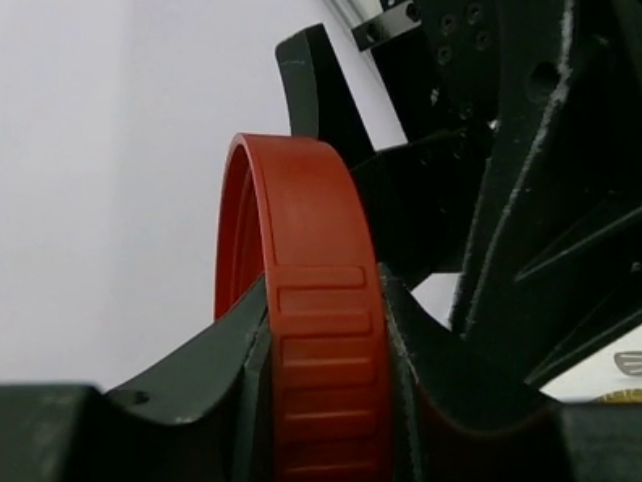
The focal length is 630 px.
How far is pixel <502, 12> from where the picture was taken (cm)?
about 14.9cm

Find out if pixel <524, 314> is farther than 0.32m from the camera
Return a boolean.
false

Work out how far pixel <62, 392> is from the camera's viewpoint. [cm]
about 3.6cm

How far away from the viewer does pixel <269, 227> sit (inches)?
about 4.4in

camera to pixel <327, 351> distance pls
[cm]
about 10.3cm

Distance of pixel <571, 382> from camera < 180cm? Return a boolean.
true

